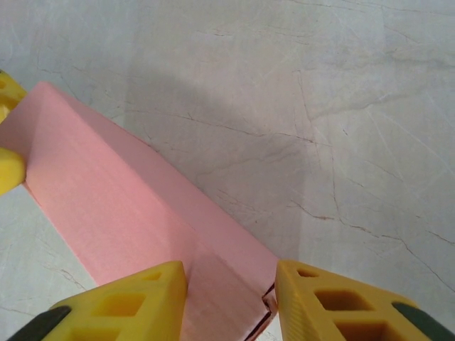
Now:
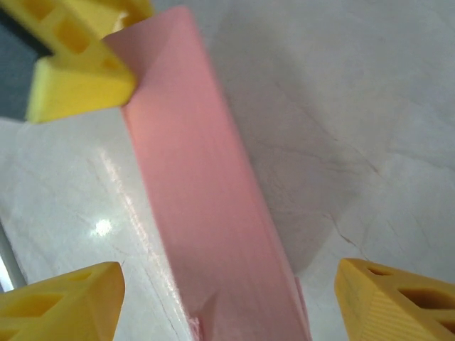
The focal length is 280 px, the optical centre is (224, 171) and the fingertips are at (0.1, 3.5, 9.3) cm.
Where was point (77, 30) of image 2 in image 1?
out of view
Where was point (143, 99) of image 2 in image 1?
[37, 168]
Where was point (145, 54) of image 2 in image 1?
[27, 132]
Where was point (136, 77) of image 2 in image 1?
[23, 153]
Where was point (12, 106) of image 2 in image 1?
out of view
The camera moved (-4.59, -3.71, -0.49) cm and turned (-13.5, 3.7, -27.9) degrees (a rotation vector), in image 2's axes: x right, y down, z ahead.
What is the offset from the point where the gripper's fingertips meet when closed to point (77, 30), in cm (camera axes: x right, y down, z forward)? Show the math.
Same point in image 1: out of view, so can't triangulate
Depth: about 9.4 cm
Right of the camera = (x - centre x) * depth / focal length = (77 - 224) * 9.4 / 280 = -4.9 cm
Down from the camera = (y - centre y) * depth / focal length = (30 - 171) * 9.4 / 280 = -4.7 cm
From the fingertips = (right, down, depth) - fingertips = (-4.9, -4.7, 9.4) - (0.1, 3.5, 9.3) = (-5.0, -8.2, 0.1) cm
Would closing now pinch that exact spot? no
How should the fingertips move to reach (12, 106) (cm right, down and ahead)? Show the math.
Same point in image 1: out of view, so can't triangulate
Depth: about 9.5 cm
Right of the camera = (x - centre x) * depth / focal length = (12 - 224) * 9.5 / 280 = -7.2 cm
Down from the camera = (y - centre y) * depth / focal length = (106 - 171) * 9.5 / 280 = -2.2 cm
From the fingertips = (right, down, depth) - fingertips = (-7.2, -2.2, 9.5) - (0.1, 3.5, 9.3) = (-7.3, -5.7, 0.2) cm
Would closing now pinch that exact spot? no
